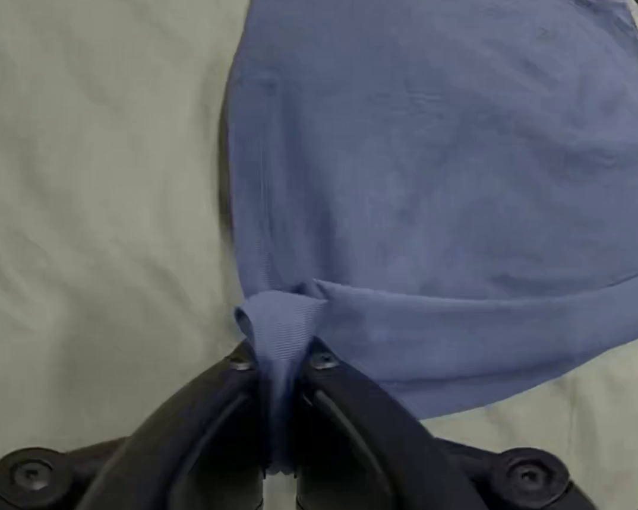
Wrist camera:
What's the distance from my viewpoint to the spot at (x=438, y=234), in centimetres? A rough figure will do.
I'd say 17 cm.
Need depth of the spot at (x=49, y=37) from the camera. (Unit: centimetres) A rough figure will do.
Somewhere near 14 cm.
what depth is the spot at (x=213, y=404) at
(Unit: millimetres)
77 mm, roughly.
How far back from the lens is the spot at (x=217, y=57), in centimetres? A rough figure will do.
It's 16 cm away.
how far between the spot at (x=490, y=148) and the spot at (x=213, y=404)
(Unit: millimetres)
Roughly 199 mm.
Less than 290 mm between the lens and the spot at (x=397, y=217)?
yep
